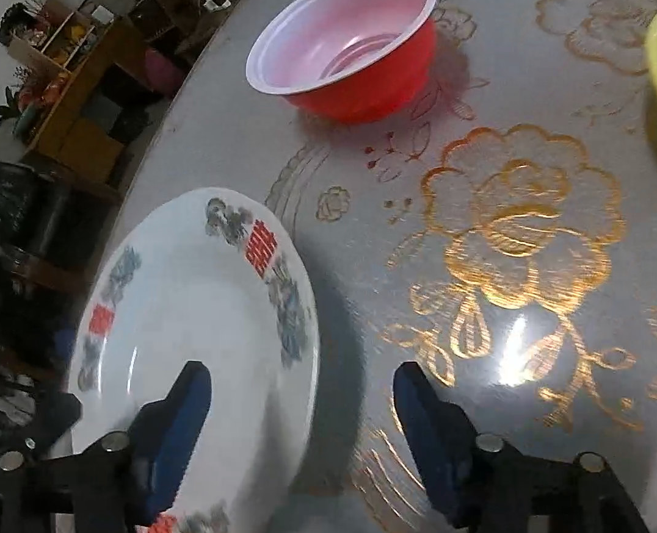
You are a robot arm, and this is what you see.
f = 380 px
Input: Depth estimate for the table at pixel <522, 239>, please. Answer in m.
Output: Approximately 0.132 m.
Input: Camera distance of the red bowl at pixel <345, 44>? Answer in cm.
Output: 21.8 cm.
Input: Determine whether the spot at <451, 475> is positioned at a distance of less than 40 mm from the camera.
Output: Nope
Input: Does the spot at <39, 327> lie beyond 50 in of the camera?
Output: Yep
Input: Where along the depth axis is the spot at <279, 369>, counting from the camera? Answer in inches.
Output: It's roughly 6.2 in from the lens.
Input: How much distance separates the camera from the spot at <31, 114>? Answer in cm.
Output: Around 177.9 cm.
